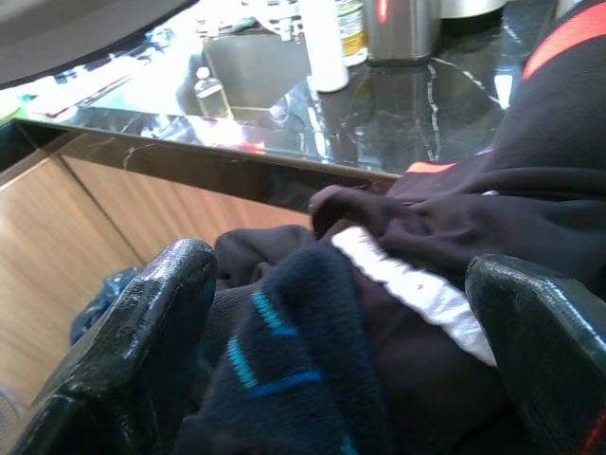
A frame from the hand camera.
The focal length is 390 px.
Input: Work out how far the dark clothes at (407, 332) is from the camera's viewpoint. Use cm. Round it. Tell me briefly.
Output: Close to 11 cm.
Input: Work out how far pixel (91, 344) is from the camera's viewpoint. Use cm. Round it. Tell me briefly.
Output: Close to 6 cm.
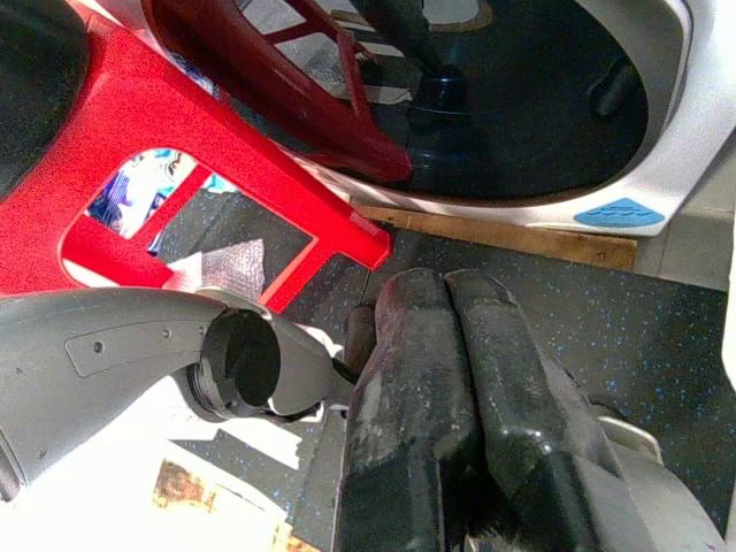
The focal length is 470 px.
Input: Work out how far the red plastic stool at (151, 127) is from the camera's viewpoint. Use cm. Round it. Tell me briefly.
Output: Close to 43 cm.
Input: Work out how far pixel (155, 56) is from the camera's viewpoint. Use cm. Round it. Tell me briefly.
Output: Close to 41 cm.
